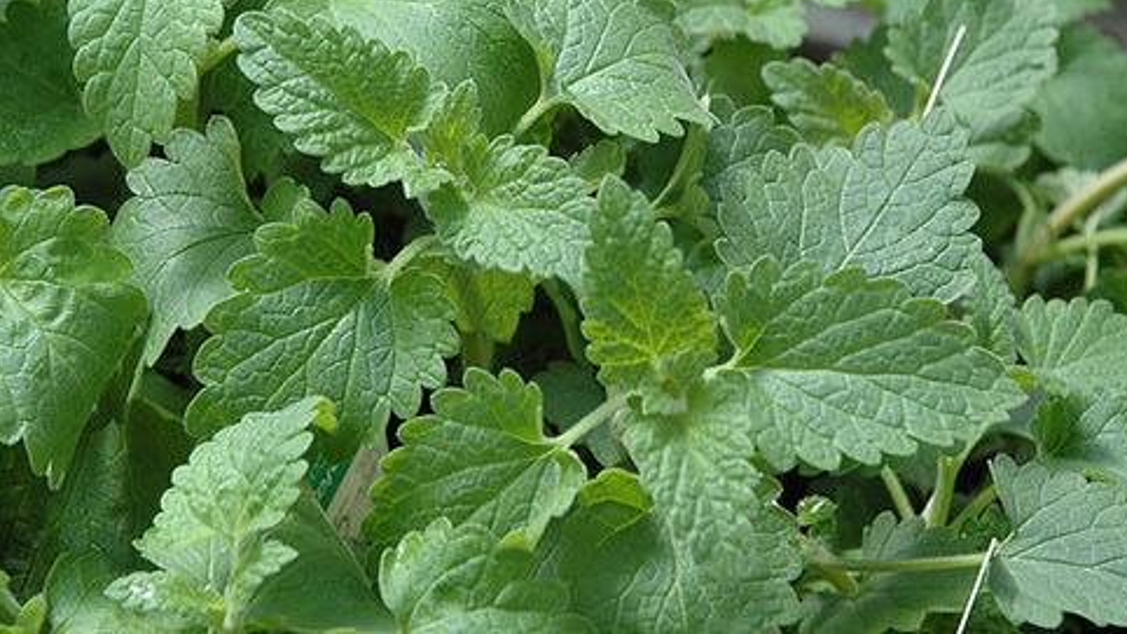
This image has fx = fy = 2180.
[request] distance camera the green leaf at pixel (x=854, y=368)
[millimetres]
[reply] The depth is 419 millimetres.
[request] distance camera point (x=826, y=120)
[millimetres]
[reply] The depth is 532 millimetres.
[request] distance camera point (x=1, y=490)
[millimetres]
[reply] The depth is 459 millimetres.
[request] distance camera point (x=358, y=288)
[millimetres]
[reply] The depth is 440 millimetres.
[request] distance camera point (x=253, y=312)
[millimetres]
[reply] The depth is 432 millimetres.
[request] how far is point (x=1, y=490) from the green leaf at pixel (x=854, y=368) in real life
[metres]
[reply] They're about 0.179 metres apart.
